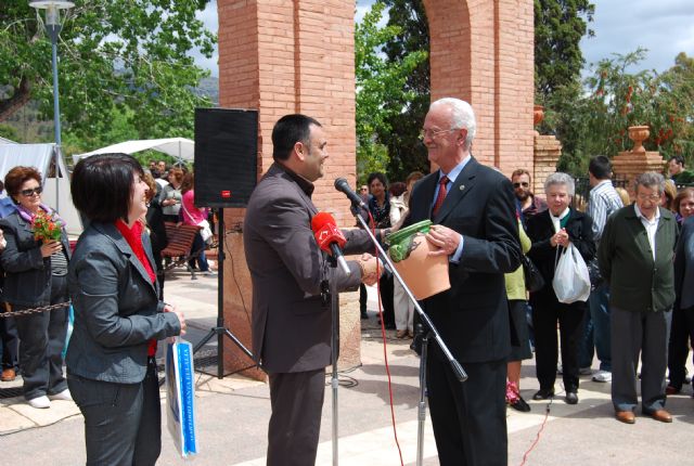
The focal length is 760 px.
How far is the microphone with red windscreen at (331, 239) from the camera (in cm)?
370.5
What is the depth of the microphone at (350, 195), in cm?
386.5
